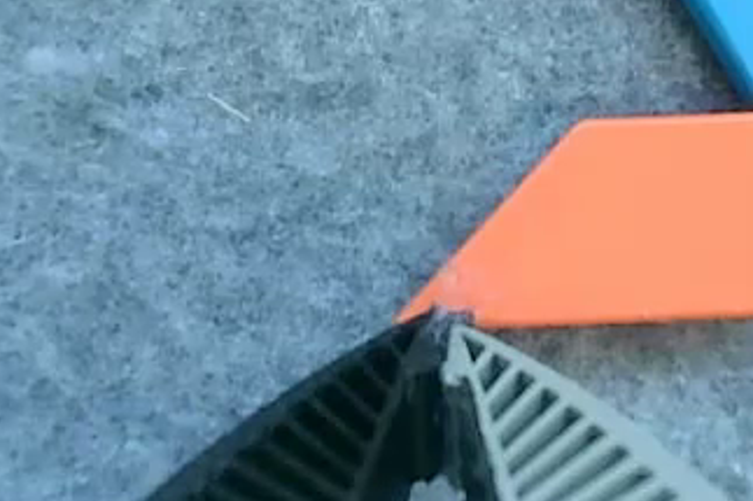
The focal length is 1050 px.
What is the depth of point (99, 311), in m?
0.135
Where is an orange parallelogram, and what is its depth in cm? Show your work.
Pixel: (653, 220)
Endpoints: (676, 118), (685, 318)
Span in the image = sqrt((685 - 676)^2 + (318 - 118)^2) = 200 px
Actual span ≈ 2.4 cm
Distance from the camera = focal length * actual span / span in the image = 1050 * 2.4 / 200 = 12.6 cm
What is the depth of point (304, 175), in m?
0.137
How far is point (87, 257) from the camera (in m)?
0.136
